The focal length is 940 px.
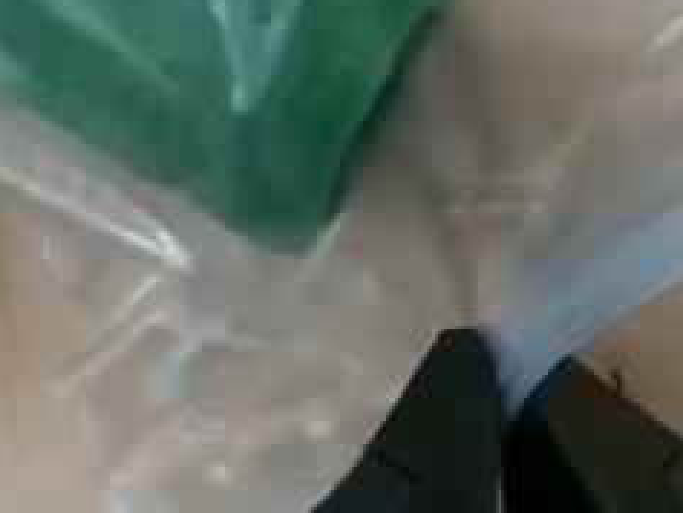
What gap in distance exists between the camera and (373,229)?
121mm

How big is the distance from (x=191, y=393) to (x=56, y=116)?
1.70 inches

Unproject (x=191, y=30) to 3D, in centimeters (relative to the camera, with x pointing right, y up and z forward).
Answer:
(-1.9, 2.9, 12.1)

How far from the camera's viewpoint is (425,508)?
0.212 feet

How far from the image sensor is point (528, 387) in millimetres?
87

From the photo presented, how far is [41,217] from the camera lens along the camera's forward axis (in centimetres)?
14.4

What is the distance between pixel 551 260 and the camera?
0.11 metres

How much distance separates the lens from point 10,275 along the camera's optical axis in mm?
148

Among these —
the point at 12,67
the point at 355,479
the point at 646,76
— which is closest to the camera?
the point at 355,479

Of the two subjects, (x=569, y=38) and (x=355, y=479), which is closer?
(x=355, y=479)

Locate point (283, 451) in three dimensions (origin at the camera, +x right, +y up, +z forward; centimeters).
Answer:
(-0.7, -2.6, 12.6)

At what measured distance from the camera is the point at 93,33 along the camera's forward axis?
0.412 ft

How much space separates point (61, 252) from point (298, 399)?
45mm

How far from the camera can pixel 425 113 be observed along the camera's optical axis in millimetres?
117

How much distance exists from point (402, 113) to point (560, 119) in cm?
2.0

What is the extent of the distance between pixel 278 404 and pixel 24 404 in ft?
0.14

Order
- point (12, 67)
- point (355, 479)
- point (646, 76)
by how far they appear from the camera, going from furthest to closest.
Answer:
point (12, 67), point (646, 76), point (355, 479)

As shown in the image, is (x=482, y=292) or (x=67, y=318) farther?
(x=67, y=318)

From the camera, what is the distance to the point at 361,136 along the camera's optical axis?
117mm

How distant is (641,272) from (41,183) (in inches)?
3.49

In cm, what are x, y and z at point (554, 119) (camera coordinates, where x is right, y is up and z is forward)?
(2.6, 1.7, 11.1)

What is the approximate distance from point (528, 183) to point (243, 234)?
0.128ft
